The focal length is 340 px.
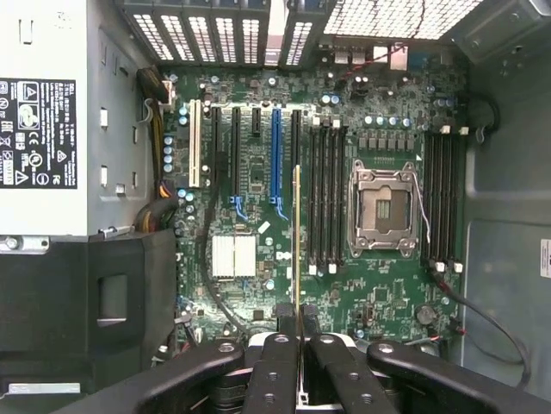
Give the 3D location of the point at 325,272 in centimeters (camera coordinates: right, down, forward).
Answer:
(5.2, 6.2, 34.4)

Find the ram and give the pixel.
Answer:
(296, 233)

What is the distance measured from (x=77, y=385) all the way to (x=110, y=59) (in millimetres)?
218

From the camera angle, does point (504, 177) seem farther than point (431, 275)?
No

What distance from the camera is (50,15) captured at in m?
0.195

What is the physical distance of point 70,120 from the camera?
0.199 meters

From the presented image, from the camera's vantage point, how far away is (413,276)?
1.206ft

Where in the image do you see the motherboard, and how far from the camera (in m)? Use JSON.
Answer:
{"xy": [387, 293], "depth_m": 0.367}

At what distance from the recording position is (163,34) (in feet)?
0.912

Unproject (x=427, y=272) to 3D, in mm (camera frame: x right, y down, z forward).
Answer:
(166, 66, 367)

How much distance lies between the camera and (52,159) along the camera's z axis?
0.653 feet

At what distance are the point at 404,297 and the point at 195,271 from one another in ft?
0.741

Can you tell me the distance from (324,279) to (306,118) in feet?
0.557

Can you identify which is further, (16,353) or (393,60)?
(393,60)

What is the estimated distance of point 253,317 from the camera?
0.357m

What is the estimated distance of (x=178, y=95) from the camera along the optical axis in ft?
1.128

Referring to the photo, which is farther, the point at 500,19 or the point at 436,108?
the point at 436,108

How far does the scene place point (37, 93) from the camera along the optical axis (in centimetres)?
19.7

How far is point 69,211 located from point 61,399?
12.4cm
